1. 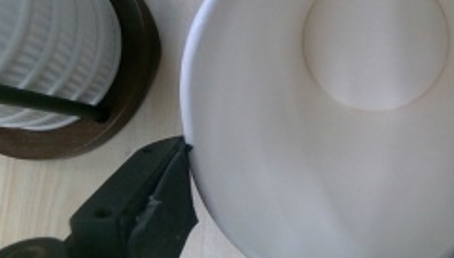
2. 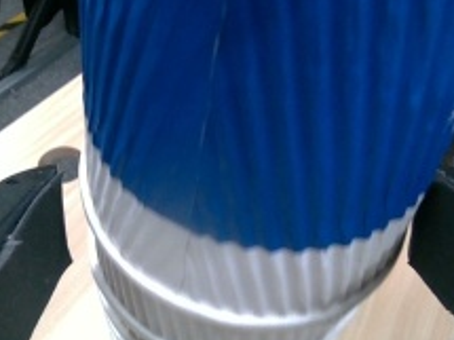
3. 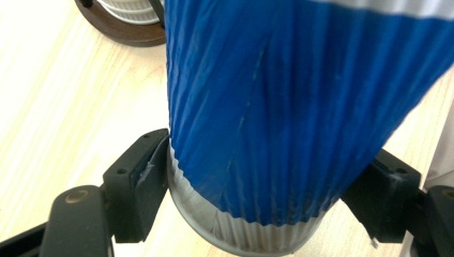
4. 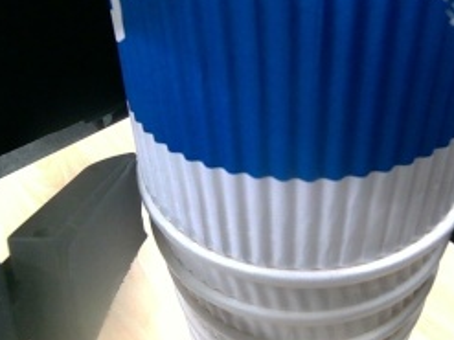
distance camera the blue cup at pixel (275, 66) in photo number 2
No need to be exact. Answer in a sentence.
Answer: Its depth is about 0.05 m.
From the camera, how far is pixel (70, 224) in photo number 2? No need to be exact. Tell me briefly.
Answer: Estimated at 0.43 m.
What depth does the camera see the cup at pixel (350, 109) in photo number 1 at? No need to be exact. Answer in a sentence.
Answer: I'd estimate 0.11 m.
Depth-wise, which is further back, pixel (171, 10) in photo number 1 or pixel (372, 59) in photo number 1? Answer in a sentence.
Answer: My answer is pixel (171, 10) in photo number 1.
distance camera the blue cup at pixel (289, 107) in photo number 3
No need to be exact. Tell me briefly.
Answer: Somewhere near 0.05 m.
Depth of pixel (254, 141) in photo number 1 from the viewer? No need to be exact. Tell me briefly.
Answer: Close to 0.10 m.
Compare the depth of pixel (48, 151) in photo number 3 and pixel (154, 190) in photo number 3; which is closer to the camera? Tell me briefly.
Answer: Looks like pixel (154, 190) in photo number 3.
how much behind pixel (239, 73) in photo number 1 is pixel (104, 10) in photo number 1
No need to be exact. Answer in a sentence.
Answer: I'd say 0.10 m.
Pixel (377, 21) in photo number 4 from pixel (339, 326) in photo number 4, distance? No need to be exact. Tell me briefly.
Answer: approx 0.05 m
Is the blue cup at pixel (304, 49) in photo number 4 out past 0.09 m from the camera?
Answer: no
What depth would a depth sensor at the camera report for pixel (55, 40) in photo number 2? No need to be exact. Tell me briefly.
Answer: 1.64 m or so.
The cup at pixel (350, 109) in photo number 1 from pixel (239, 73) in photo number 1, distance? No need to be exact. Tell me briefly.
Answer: Looks like 0.04 m.
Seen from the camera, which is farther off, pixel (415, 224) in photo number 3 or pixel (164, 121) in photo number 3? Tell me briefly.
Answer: Looks like pixel (164, 121) in photo number 3.
